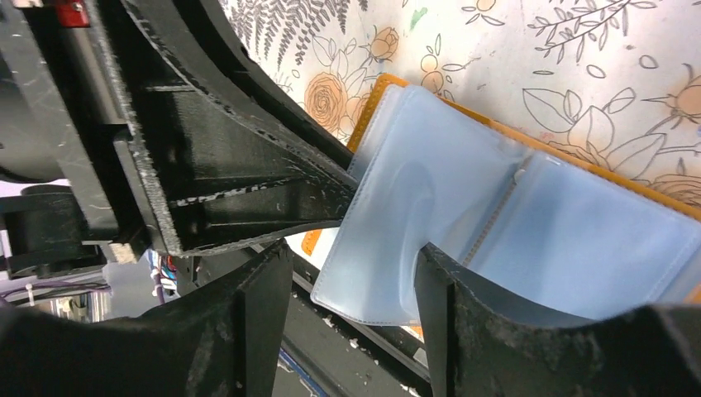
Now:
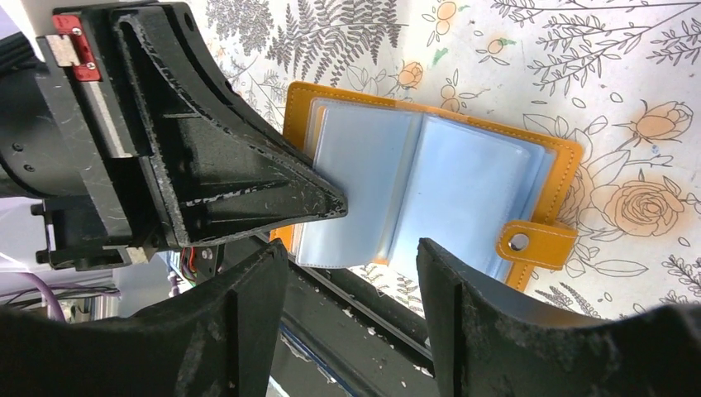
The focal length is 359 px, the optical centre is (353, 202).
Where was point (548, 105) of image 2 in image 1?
[555, 76]
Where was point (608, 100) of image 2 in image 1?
[637, 66]
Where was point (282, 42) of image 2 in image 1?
[241, 12]
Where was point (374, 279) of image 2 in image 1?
hidden
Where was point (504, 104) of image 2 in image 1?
[499, 77]
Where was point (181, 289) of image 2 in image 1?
[164, 288]
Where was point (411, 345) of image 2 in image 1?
[398, 358]
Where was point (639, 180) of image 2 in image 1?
[677, 174]
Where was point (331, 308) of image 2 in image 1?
[311, 316]
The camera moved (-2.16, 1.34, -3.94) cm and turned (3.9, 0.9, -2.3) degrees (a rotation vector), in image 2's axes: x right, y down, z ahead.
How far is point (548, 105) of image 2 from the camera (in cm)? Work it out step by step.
Same point in image 1: (555, 76)
Lens distortion: small
Corrected for the turn = (555, 76) rotated by (-3.9, -0.9, 2.3) degrees = (548, 112)
Shift in y = 112 - 105 = 7 px, too small to triangulate
Depth by eye ≈ 18.9 cm
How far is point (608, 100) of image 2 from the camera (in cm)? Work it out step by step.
Same point in image 1: (637, 66)
Lens distortion: small
Corrected for the turn = (637, 66) rotated by (-3.9, -0.9, 2.3) degrees = (626, 106)
Shift in x = 626 - 608 = 18 px
Pixels from centre = 626 - 353 = 273 px
Depth = (focal length * move right - pixels from centre * move ahead) / shift = (359 * (-2.16) - 273 * (-3.94)) / 18 = (-775.44 - (-1075.62)) / 18 = 300.18 / 18 = 16.7 cm
